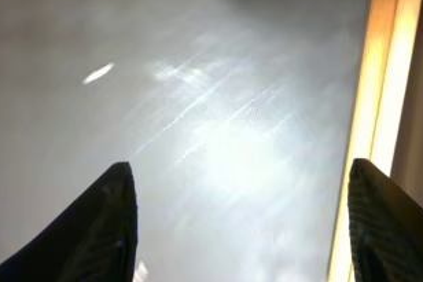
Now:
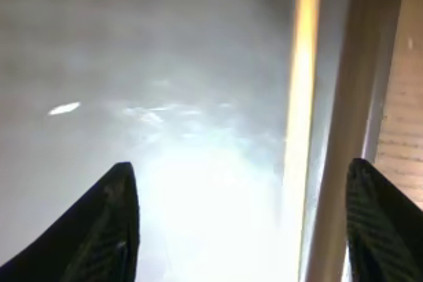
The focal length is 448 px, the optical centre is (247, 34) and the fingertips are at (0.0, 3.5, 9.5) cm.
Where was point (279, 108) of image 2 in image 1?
[349, 56]
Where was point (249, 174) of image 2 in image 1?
[309, 134]
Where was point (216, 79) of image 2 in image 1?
[274, 30]
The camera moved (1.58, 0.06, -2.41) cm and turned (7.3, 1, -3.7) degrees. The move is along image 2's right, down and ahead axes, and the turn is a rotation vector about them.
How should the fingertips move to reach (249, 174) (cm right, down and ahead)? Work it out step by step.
In image 1: (309, 134)
Lens distortion: small
Without the rotation = (309, 134) rotated by (-7.3, -1, 3.7) degrees = (295, 199)
Parallax in x = 295 − 249 = 46 px
Pixels from centre = 295 − 247 = 48 px
Depth = (focal length × move right − pixels from centre × move ahead) / parallax = (448 × 1.58 − 48 × (-2.41)) / 46 = (707.84 − (-115.68)) / 46 = 823.52 / 46 = 17.9 cm
Right of the camera = (x − centre x) × depth / focal length = (249 − 247) × 17.9 / 448 = 0.1 cm
Down from the camera = (y − centre y) × depth / focal length = (174 − 34) × 17.9 / 448 = 5.6 cm
Offset = (right, down, depth) − fingertips = (0.1, 5.6, 17.9) − (0.0, 3.5, 9.5) = (0.1, 2.1, 8.4) cm
Would the fingertips close on that exact spot? no
